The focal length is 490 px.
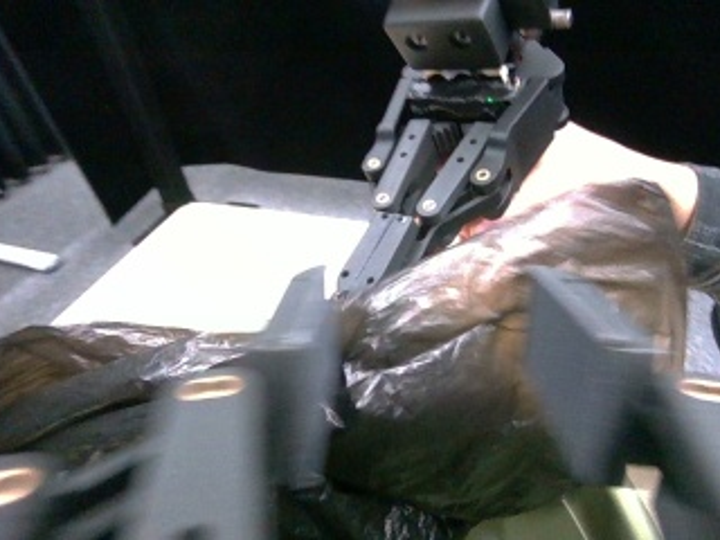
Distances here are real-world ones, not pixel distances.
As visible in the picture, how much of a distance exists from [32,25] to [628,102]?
58.88 inches

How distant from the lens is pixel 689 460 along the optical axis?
58 millimetres

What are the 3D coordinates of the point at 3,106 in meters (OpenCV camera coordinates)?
(-1.535, -0.705, 2.182)

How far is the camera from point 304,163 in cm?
156.8

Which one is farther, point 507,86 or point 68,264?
point 68,264

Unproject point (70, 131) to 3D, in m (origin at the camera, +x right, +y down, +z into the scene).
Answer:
(-0.828, -0.398, 1.444)

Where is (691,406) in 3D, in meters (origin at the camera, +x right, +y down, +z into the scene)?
(0.044, 0.018, 0.062)

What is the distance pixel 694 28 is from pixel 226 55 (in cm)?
116.4

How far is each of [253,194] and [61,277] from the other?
0.707 metres

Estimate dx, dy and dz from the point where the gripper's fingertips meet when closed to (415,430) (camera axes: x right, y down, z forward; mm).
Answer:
(-1, 41, 18)

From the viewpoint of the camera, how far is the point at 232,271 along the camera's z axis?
56.9cm

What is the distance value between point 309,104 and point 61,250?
3.633 feet

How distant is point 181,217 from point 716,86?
1135 millimetres

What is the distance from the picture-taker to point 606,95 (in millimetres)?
1118

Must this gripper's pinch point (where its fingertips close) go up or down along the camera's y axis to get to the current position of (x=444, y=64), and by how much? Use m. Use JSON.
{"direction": "up", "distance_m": 0.086}

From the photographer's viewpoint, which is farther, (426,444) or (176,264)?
(176,264)

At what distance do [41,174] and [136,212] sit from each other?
0.738 meters

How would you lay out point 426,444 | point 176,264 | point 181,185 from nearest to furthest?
point 426,444 → point 176,264 → point 181,185

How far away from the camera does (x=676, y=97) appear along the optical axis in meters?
1.068

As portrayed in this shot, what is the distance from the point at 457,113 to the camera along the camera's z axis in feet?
0.650

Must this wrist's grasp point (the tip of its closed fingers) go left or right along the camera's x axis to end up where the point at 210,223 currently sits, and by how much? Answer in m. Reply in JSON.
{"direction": "left", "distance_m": 0.211}

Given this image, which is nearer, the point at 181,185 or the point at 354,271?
the point at 354,271

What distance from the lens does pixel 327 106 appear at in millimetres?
1396

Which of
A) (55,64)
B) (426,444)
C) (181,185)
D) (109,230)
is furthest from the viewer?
(109,230)

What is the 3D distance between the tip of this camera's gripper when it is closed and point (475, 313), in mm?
30

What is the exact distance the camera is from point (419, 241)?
18.1 cm

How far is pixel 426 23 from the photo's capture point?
0.586ft
